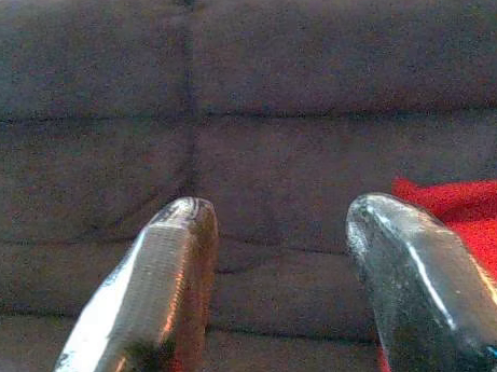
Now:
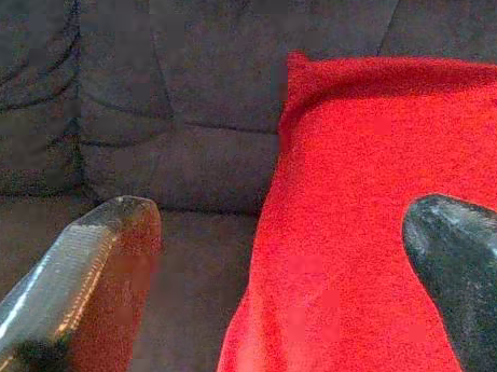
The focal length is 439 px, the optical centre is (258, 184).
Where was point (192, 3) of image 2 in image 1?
[298, 141]
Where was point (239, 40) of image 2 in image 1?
[344, 171]
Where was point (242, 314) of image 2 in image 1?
out of view
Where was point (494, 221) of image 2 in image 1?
on the gripper
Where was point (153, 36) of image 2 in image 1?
[262, 170]
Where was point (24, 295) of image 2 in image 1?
on the gripper
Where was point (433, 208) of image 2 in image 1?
on the gripper
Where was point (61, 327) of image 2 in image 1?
on the gripper
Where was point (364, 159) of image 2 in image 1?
hidden
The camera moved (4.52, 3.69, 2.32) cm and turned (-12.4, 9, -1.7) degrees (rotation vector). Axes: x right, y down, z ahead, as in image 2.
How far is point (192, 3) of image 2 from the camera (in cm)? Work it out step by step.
In image 1: (298, 141)
Lens distortion: small
Corrected for the turn = (298, 141) rotated by (12.4, -9, 1.7) degrees = (232, 42)
Shift in x = 232 - 192 = 40 px
Pixels from centre = 232 - 258 = -26 px
Depth = (focal length * move right - pixels from centre * move ahead) / shift = (439 * 4.52 - (-26) * 2.32) / 40 = (1984.28 - (-60.32)) / 40 = 2044.6 / 40 = 51.1 cm
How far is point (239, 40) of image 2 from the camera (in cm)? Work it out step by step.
In image 1: (344, 171)
Lens distortion: small
Corrected for the turn = (344, 171) rotated by (12.4, -9, 1.7) degrees = (277, 76)
Shift in x = 277 - 239 = 38 px
Pixels from centre = 277 - 258 = 19 px
Depth = (focal length * move right - pixels from centre * move ahead) / shift = (439 * 4.52 - 19 * 2.32) / 38 = (1984.28 - 44.08) / 38 = 1940.2 / 38 = 51.1 cm
